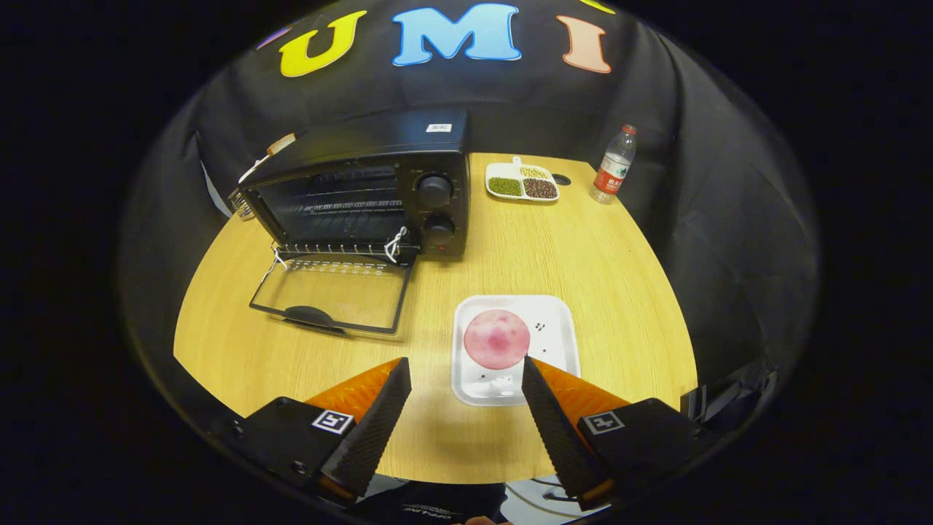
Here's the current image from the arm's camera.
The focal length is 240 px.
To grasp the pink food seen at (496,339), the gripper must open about 0.083 meters.
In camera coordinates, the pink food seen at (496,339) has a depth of 0.279 meters.
